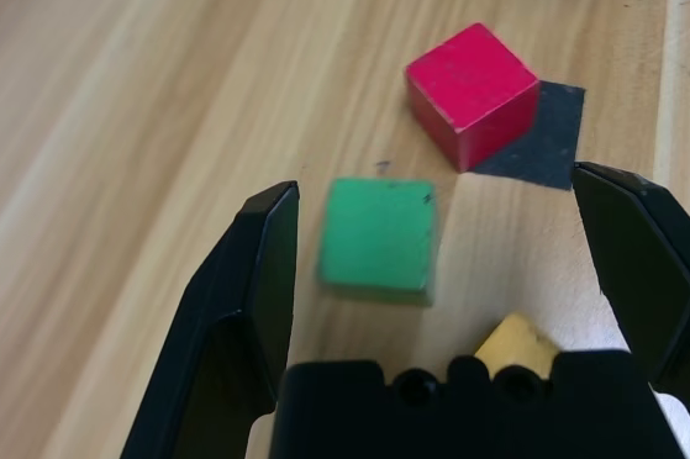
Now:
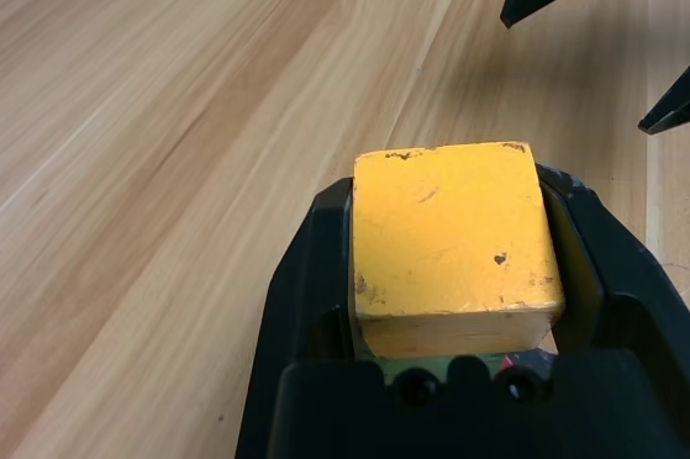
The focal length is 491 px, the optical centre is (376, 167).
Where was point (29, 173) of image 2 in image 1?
[129, 14]
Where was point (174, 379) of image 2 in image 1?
[273, 139]
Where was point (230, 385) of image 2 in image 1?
[316, 138]
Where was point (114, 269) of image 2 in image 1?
[211, 72]
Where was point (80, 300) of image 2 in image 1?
[192, 96]
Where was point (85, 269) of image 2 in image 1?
[190, 75]
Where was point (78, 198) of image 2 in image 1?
[171, 26]
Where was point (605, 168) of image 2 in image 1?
out of view
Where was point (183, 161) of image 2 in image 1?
out of view
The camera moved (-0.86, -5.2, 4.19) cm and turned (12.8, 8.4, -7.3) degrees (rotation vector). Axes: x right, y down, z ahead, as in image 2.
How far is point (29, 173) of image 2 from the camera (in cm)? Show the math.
Match in image 1: (129, 14)
Lens distortion: small
Without the rotation = (129, 14) rotated by (-12.8, -8.4, 7.3) degrees = (63, 85)
Shift in y = 85 − 173 = -88 px
Pixels from centre = 85 − 167 = -82 px
Depth = (focal length × move down − pixels from centre × move ahead) / shift = (491 × (-5.2) − (-82) × 4.19) / (-88) = (-2553.2 − (-343.58)) / (-88) = -2209.62 / (-88) = 25.1 cm
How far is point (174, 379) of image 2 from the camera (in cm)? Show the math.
Match in image 1: (273, 139)
Lens distortion: small
Without the rotation = (273, 139) rotated by (-12.8, -8.4, 7.3) degrees = (191, 232)
Shift in y = 232 − 379 = -147 px
Pixels from centre = 232 − 167 = 65 px
Depth = (focal length × move down − pixels from centre × move ahead) / shift = (491 × (-5.2) − 65 × 4.19) / (-147) = (-2553.2 − 272.35) / (-147) = -2825.55 / (-147) = 19.2 cm
